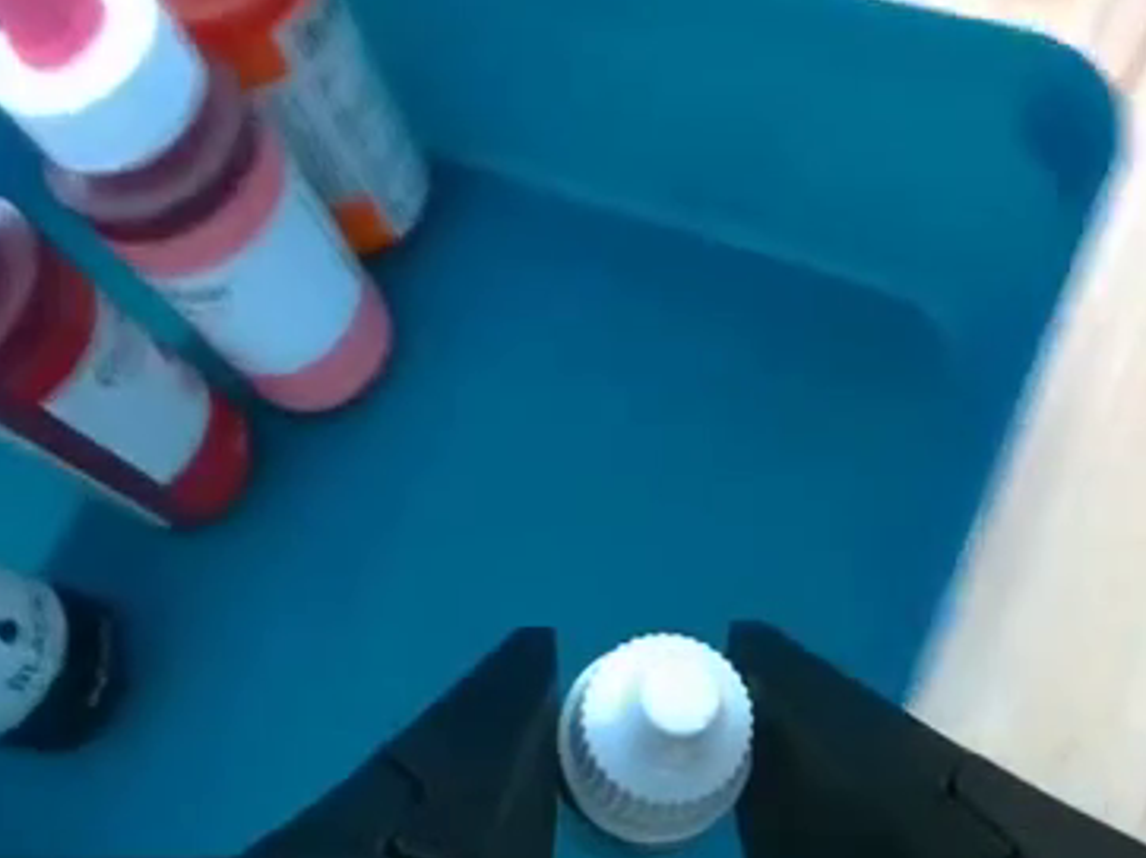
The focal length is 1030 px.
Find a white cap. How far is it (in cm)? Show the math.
Pixel: (660, 713)
Edge pixels: (655, 634), (655, 846)
Size in pixels = 846 - 634 = 212 px
Physical size ~ 1.8 cm
Depth = focal length * physical size / size in pixels = 1030 * 1.8 / 212 = 8.7 cm
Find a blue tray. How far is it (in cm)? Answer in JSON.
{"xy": [723, 283], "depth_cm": 22.1}
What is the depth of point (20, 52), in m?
0.142
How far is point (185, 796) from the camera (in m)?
0.209
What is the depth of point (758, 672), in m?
0.093
